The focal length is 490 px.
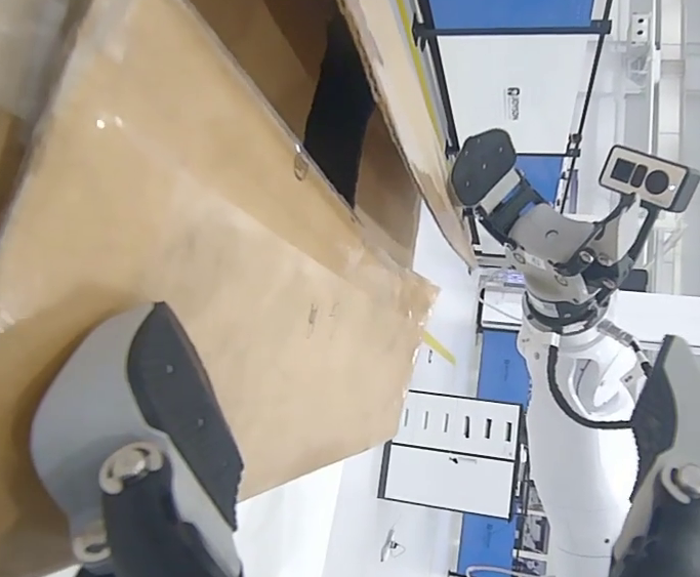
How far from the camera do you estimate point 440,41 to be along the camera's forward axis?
10.157 feet

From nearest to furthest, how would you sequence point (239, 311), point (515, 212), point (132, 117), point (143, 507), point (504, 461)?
1. point (143, 507)
2. point (132, 117)
3. point (239, 311)
4. point (515, 212)
5. point (504, 461)

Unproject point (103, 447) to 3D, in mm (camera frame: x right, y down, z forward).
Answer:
(-40, 26, 82)

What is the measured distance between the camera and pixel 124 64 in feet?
0.315

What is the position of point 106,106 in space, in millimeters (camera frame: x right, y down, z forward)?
(-43, -33, 94)

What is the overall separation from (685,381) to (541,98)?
3.801 meters

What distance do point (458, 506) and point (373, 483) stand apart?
568 mm

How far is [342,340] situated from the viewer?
8.64 inches

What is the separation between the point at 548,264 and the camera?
0.332 meters

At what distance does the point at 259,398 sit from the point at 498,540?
7.195 meters

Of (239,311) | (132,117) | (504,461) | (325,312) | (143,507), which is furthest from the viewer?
(504,461)

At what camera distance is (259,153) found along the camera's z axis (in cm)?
14.4

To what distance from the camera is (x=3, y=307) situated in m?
0.082

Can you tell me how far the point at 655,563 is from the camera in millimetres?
60

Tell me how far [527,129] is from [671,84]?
4.119 m

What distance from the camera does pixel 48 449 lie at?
8.2 cm

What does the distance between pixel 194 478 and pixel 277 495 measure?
51.8 cm

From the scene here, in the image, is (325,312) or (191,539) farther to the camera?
(325,312)

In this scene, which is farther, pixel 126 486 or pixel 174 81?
pixel 174 81

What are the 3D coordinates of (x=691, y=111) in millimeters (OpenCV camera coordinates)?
(4611, -2448, 6143)

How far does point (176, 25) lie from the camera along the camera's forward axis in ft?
0.346

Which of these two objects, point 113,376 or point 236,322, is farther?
point 236,322

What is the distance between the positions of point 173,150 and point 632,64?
765.1 centimetres
